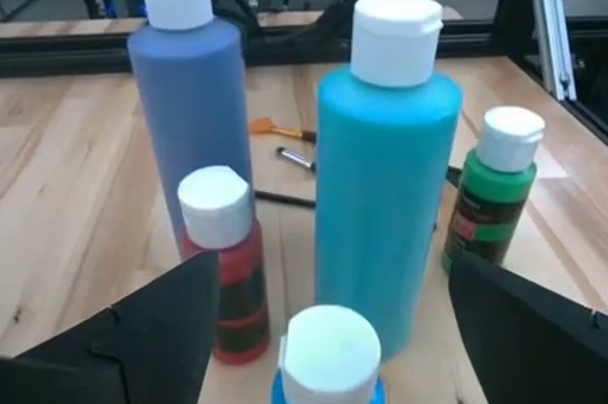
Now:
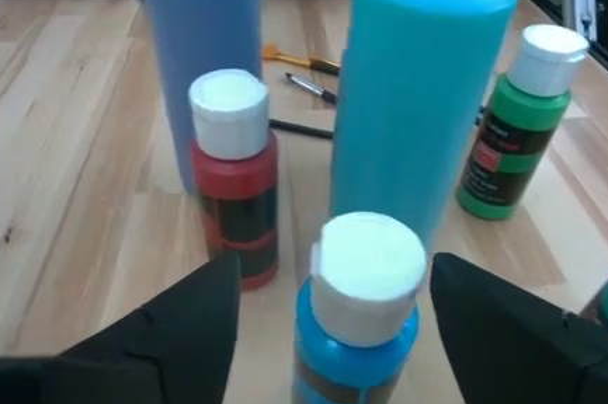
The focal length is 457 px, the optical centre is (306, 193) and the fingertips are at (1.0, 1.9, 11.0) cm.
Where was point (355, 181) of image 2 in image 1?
[335, 265]
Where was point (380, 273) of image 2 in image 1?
[340, 365]
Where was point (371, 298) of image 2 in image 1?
[332, 388]
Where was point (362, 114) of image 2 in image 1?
[332, 205]
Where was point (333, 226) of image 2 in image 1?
[299, 318]
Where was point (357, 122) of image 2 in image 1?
[328, 212]
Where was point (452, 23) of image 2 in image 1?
[402, 131]
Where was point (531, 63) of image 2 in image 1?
[494, 144]
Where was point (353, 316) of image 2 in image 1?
out of view
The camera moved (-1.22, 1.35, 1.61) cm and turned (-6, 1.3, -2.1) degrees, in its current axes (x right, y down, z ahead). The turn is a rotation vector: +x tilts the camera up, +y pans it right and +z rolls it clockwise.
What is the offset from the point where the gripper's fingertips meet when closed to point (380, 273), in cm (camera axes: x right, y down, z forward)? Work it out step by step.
In image 1: (340, 365)
Lens distortion: small
With the camera's turn undone = (340, 365) rotated by (6, -1.3, 2.1) degrees = (323, 313)
Parallax in x = 323 − 380 = -57 px
Pixels from centre = 323 − 306 = 17 px
Depth = (focal length × move right − pixels from centre × move ahead) / parallax = (457 × (-1.22) − 17 × 1.61) / (-57) = (-557.54 − 27.37) / (-57) = -584.91 / (-57) = 10.3 cm
Right of the camera = (x − centre x) × depth / focal length = (380 − 306) × 10.3 / 457 = 1.7 cm
Down from the camera = (y − centre y) × depth / focal length = (273 − 193) × 10.3 / 457 = 1.8 cm
Offset = (right, down, depth) − fingertips = (1.7, 1.8, 10.3) − (1.0, 1.9, 11.0) = (0.7, -0.1, -0.7) cm
Would closing now pinch that exact spot? yes
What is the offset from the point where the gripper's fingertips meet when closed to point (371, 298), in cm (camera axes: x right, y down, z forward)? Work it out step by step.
In image 1: (332, 388)
Lens distortion: small
With the camera's turn undone = (332, 388) rotated by (6, -1.3, 2.1) degrees = (315, 334)
Parallax in x = 315 − 371 = -56 px
Pixels from centre = 315 − 306 = 9 px
Depth = (focal length × move right − pixels from centre × move ahead) / parallax = (457 × (-1.22) − 9 × 1.61) / (-56) = (-557.54 − 14.49) / (-56) = -572.03 / (-56) = 10.2 cm
Right of the camera = (x − centre x) × depth / focal length = (371 − 306) × 10.2 / 457 = 1.5 cm
Down from the camera = (y − centre y) × depth / focal length = (298 − 193) × 10.2 / 457 = 2.3 cm
Offset = (right, down, depth) − fingertips = (1.5, 2.3, 10.2) − (1.0, 1.9, 11.0) = (0.5, 0.4, -0.8) cm
Would closing now pinch that exact spot? yes
